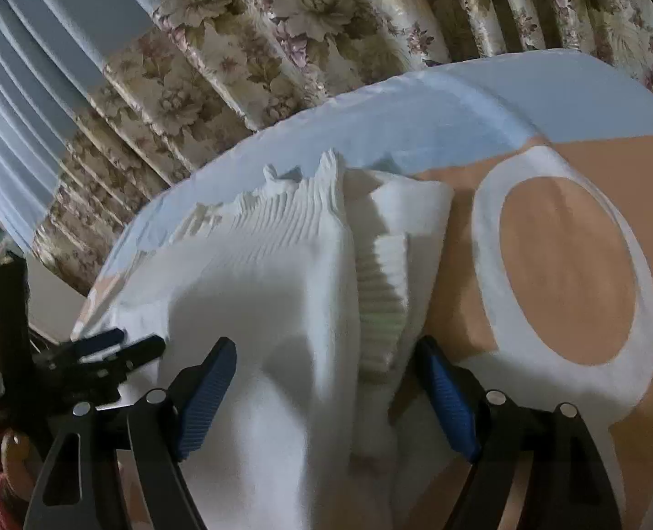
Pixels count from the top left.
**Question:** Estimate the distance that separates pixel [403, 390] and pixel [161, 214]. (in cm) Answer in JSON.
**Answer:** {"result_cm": 53.2}

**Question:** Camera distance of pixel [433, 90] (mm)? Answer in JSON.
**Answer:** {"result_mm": 240}

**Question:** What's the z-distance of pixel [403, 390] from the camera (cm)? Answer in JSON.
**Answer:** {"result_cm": 10.4}

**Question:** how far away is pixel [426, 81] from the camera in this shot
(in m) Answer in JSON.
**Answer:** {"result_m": 0.255}

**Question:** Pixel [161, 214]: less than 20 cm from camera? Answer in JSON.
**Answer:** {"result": false}

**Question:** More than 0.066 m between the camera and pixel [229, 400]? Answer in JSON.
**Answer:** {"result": true}

